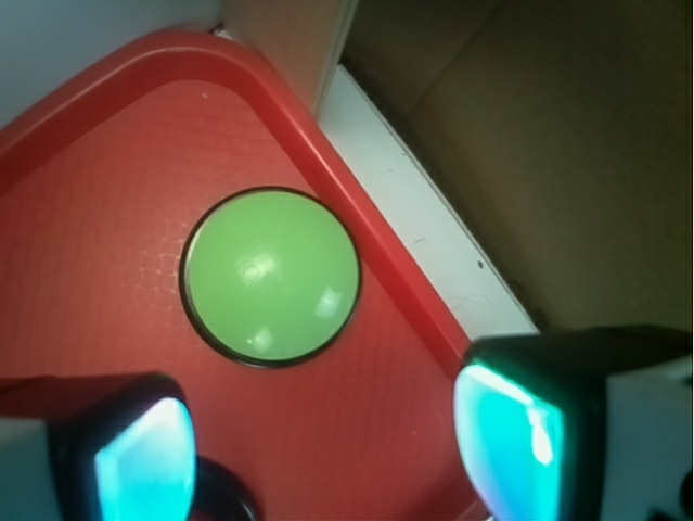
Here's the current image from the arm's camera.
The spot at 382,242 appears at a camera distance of 7.0 inches.
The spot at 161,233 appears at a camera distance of 6.9 inches.
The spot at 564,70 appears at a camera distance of 5.1 inches.
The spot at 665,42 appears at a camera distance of 3.8 inches.
